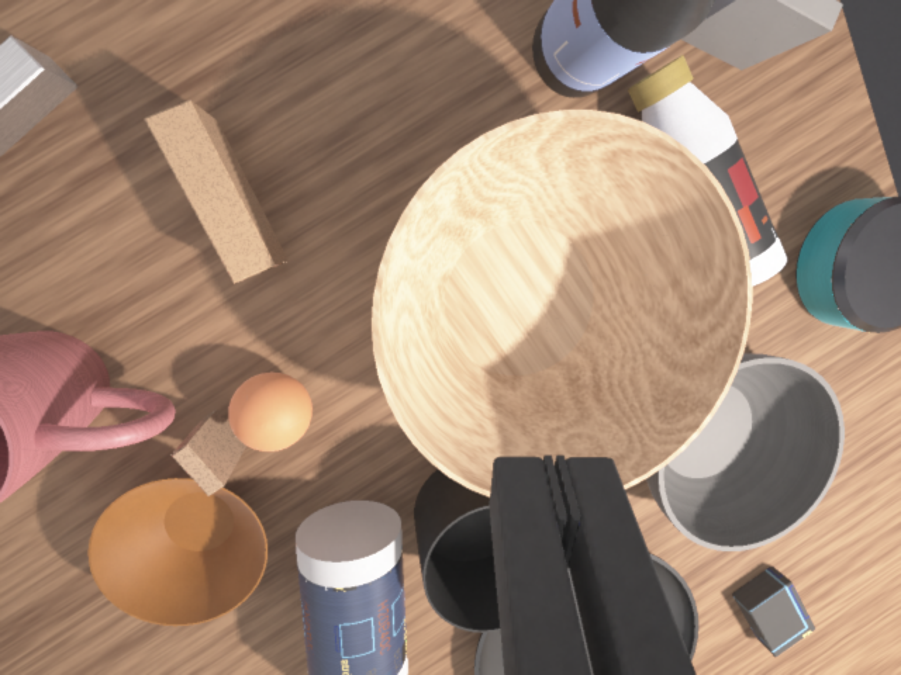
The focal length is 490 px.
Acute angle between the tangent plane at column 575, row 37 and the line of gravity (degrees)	0 deg
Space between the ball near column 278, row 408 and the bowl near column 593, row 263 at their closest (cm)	6.1 centimetres
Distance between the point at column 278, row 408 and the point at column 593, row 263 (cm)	19.6 centimetres
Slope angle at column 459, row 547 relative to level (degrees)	0 deg
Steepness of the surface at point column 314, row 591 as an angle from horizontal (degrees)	40 deg
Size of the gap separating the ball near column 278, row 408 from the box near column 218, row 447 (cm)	1.0 centimetres
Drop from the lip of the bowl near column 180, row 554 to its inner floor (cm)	3.1 centimetres
